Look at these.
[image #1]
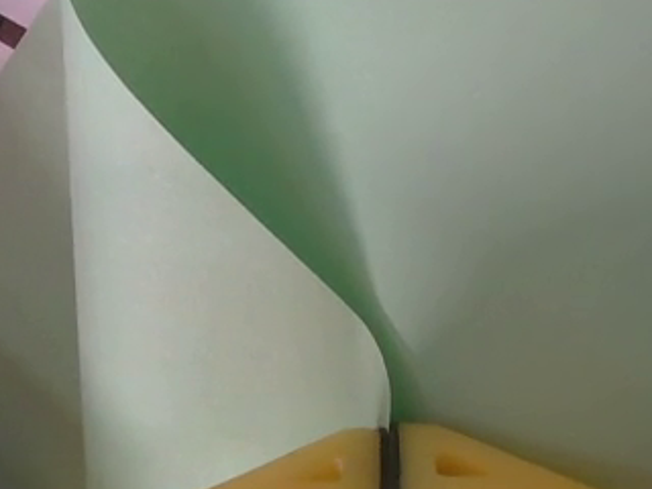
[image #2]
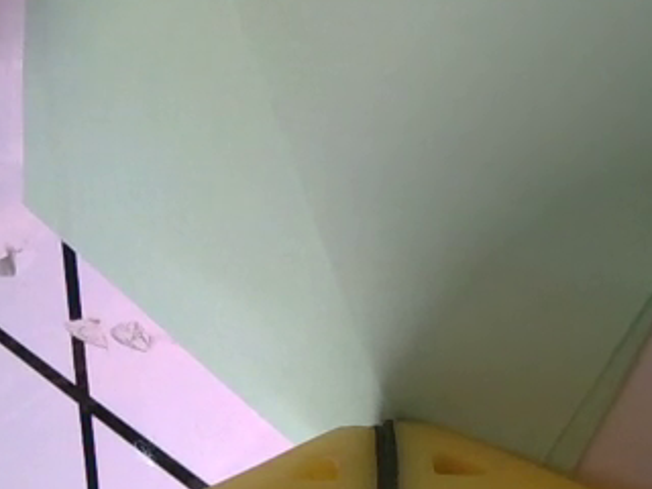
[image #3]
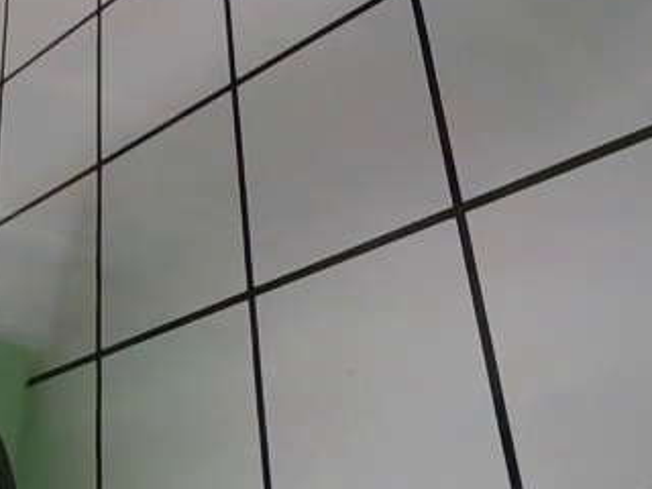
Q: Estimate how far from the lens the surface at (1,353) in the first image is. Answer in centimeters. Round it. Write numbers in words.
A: Fourteen centimetres.
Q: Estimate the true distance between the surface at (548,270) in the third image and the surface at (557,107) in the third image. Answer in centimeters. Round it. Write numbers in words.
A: Five centimetres.
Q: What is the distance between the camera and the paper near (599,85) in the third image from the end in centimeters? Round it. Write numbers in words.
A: Seven centimetres.
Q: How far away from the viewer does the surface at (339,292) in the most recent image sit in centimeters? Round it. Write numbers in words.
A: Thirty centimetres.
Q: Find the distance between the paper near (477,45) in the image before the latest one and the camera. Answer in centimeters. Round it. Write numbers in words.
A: Seven centimetres.
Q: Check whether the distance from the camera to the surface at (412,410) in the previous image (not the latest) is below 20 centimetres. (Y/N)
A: Y.
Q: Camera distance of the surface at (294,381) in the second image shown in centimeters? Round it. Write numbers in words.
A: Ten centimetres.
